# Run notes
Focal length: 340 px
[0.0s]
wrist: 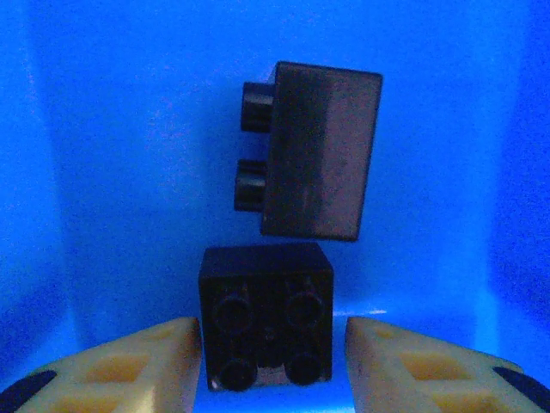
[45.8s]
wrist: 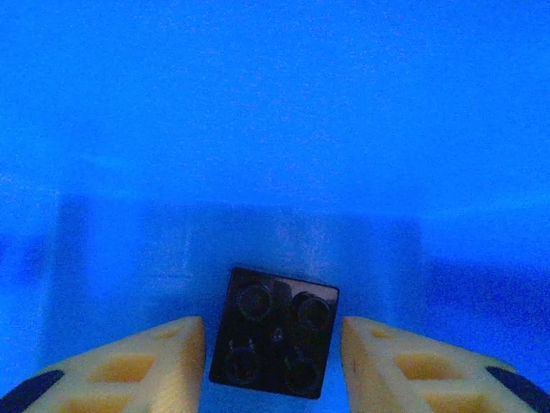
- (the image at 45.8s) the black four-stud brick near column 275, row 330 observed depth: 9.7 cm
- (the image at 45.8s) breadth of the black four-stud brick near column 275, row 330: 3.2 cm
